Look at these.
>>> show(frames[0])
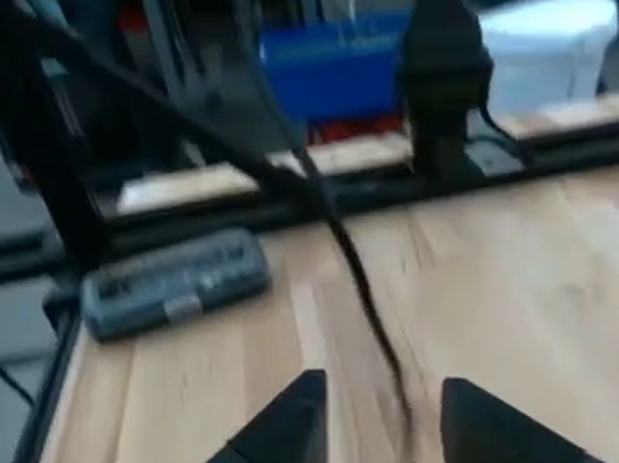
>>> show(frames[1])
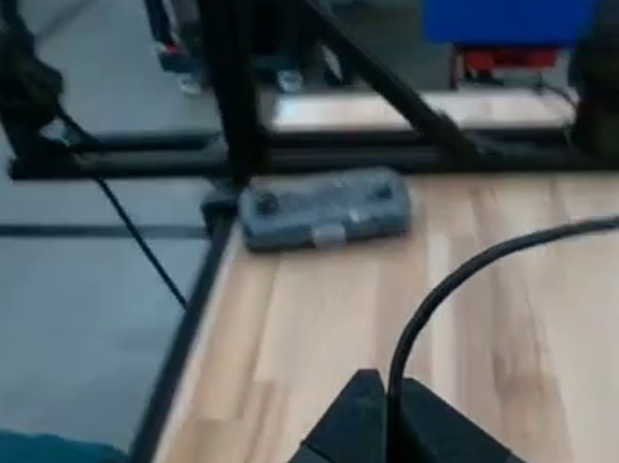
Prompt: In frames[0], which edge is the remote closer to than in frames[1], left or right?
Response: Left.

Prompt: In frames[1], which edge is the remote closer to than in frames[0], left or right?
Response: Right.

